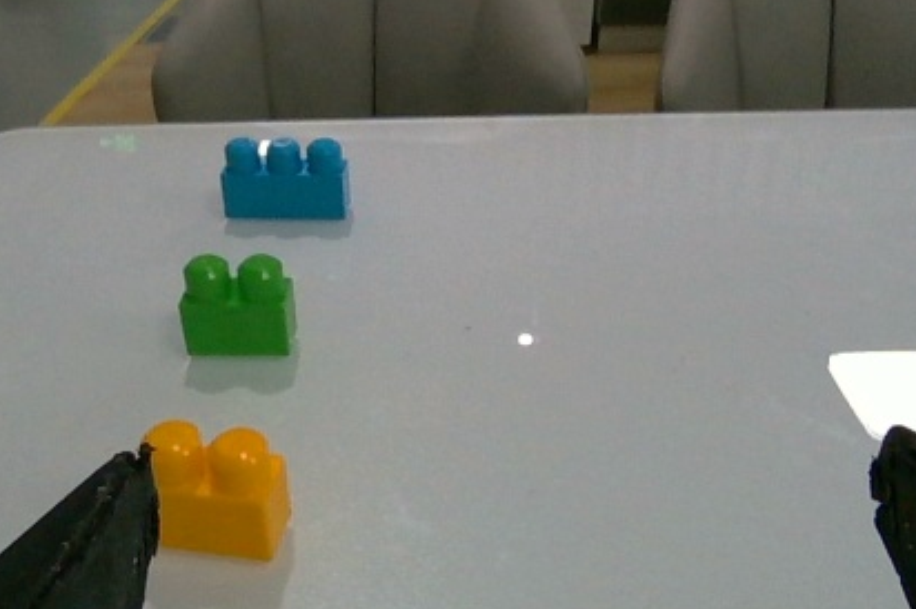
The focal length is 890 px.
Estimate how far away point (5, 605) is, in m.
0.07
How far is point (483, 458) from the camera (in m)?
0.47
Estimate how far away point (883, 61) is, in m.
1.02
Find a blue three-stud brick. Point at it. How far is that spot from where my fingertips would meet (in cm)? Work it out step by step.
Where the fingertips would meet: at (488, 438), depth ≈ 10.2 cm
Blue three-stud brick: at (281, 187), depth ≈ 68.9 cm
Forward = object depth - fingertip depth = 68.9 - 10.2 = 58.7 cm
Right of the fingertips ≈ -10.9 cm
Down from the fingertips ≈ -7.1 cm
Distance = √(forward² + right² + down²) = √(58.7² + (-10.9)² + (-7.1)²) = 60.1 cm
